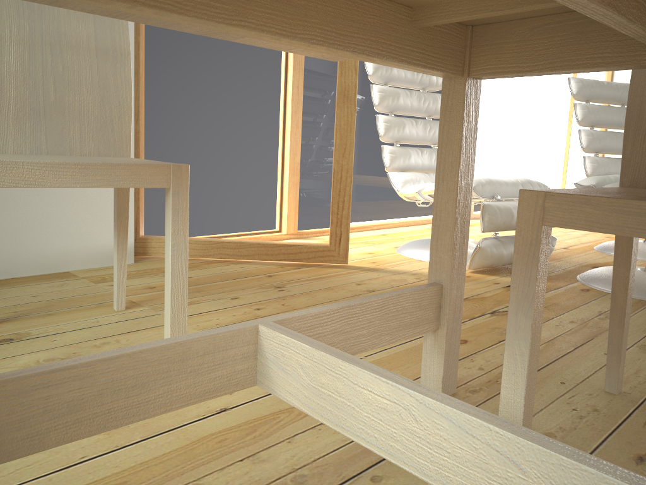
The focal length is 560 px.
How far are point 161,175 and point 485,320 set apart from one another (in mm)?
1042

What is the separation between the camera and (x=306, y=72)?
224 cm

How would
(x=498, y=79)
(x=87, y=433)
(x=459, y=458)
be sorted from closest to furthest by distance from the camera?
(x=459, y=458) < (x=87, y=433) < (x=498, y=79)

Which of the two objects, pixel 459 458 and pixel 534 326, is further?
pixel 534 326

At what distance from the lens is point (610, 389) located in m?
1.19

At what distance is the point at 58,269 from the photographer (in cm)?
202

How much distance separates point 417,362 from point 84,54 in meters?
1.12

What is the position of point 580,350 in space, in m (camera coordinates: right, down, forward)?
(0.67, 0.32, 1.45)

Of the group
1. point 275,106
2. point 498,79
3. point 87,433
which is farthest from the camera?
point 498,79

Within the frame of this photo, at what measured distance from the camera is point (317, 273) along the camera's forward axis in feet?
7.25

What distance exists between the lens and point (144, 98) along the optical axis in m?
2.24

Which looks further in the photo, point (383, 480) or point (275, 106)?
point (275, 106)

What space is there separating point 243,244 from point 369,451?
1488 millimetres

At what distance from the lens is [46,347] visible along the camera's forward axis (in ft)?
4.26

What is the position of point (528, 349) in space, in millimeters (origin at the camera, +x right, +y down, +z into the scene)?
(311, 187, 845)

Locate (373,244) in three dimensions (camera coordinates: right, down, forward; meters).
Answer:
(0.27, 0.10, 2.97)

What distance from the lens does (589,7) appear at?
53 centimetres

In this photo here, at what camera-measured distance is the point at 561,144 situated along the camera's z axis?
5480 mm

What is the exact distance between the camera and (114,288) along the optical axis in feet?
5.24

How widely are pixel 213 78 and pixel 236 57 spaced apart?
0.12 metres

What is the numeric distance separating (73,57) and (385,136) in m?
1.65

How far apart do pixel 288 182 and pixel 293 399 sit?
161 centimetres

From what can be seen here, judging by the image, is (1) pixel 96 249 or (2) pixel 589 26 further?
(1) pixel 96 249
